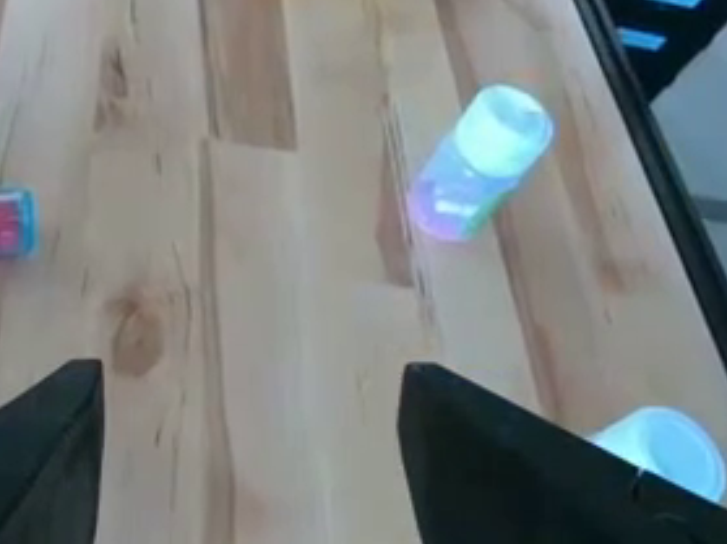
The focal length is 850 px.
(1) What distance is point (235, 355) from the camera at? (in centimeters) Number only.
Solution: 30.1
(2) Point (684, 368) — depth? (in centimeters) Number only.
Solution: 38.6
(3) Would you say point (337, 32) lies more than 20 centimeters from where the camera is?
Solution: yes
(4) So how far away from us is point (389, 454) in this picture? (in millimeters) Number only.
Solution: 305
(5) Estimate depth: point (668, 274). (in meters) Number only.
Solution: 0.418
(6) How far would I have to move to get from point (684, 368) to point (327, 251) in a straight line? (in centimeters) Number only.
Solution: 16.0
